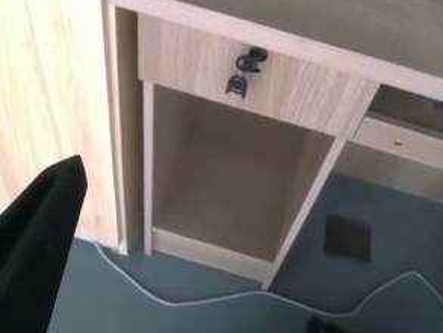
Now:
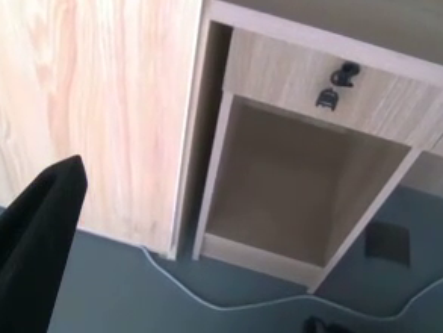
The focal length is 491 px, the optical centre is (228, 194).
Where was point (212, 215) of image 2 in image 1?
[158, 209]
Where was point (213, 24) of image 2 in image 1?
[118, 10]
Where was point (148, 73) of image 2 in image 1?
[63, 61]
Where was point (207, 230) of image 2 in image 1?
[155, 225]
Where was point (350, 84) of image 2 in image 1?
[256, 69]
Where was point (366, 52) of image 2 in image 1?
[270, 37]
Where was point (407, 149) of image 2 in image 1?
[331, 138]
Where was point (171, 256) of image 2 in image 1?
[123, 251]
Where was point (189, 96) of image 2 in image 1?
[107, 84]
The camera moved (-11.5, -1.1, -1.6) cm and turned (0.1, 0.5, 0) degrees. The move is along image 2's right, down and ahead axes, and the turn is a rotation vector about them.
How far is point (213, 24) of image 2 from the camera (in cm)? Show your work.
Match in image 1: (118, 10)
Lens distortion: small
Without the rotation = (118, 10) rotated by (-0.1, -0.5, 0) degrees = (114, 11)
Disparity in x = 114 - 213 = -99 px
Pixels from centre = 114 - 228 = -114 px
Depth = (focal length · move right - pixels from centre · move ahead) / disparity = (491 · (-11.5) - (-114) · (-1.6)) / (-99) = (-5646.5 - 182.4) / (-99) = -5828.9 / (-99) = 58.9 cm
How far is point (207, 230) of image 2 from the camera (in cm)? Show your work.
Match in image 1: (155, 225)
Lens distortion: small
Without the rotation = (155, 225) rotated by (-0.1, -0.5, 0) degrees = (151, 226)
Disparity in x = 151 - 207 = -56 px
Pixels from centre = 151 - 228 = -77 px
Depth = (focal length · move right - pixels from centre · move ahead) / disparity = (491 · (-11.5) - (-77) · (-1.6)) / (-56) = (-5646.5 - 123.2) / (-56) = -5769.7 / (-56) = 103.0 cm
